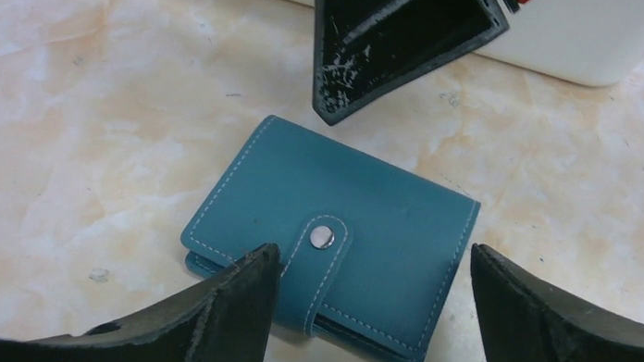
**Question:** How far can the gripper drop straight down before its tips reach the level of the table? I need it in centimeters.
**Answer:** 2.6cm

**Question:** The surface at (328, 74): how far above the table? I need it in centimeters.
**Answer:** 5.5cm

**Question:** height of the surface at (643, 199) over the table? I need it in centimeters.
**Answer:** 0.0cm

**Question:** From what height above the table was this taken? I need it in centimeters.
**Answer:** 16.6cm

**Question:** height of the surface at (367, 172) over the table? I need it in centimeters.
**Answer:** 1.8cm

